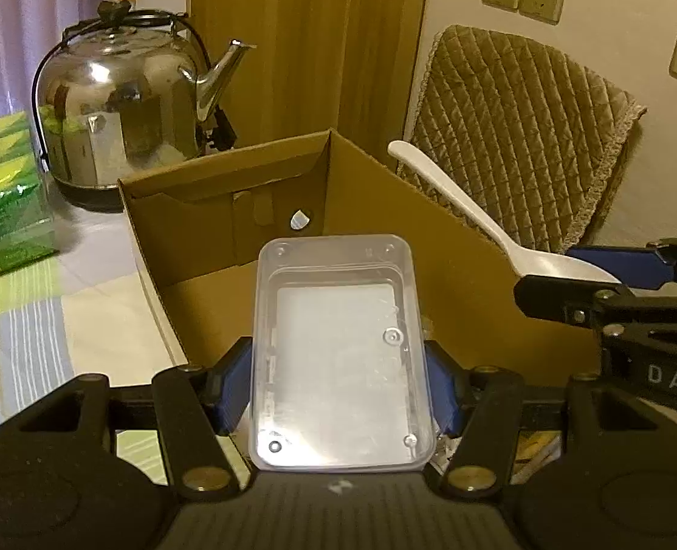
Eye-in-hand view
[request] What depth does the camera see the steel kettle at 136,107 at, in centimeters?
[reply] 47.0
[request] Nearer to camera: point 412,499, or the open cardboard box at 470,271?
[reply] point 412,499
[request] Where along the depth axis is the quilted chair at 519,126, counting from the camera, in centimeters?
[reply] 69.2
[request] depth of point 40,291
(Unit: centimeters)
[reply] 39.8
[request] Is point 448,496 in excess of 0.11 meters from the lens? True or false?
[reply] false
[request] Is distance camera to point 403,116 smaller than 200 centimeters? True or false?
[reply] true
